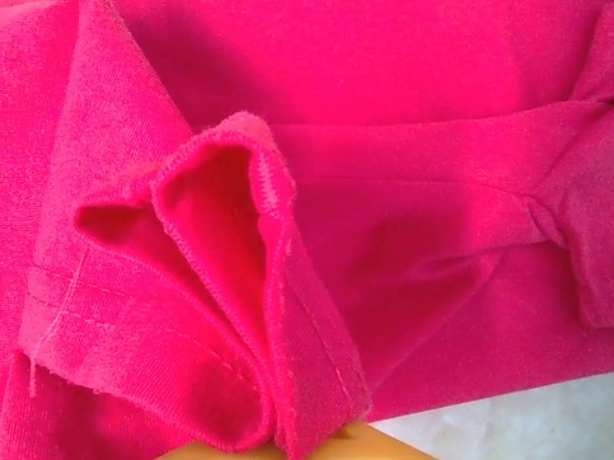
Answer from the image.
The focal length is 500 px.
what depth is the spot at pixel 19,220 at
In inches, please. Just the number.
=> 4.6
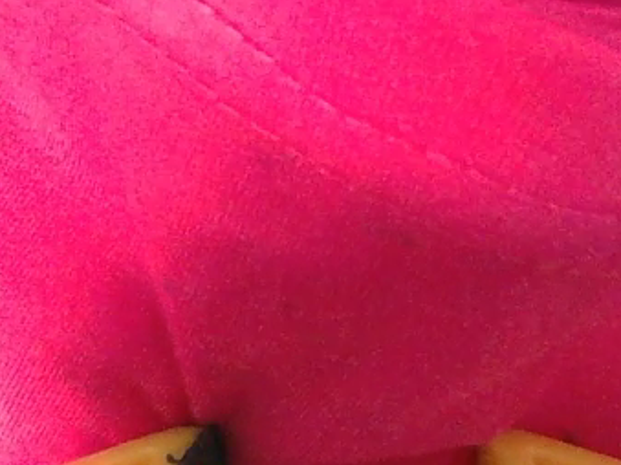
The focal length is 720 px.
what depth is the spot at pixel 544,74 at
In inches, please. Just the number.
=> 2.6
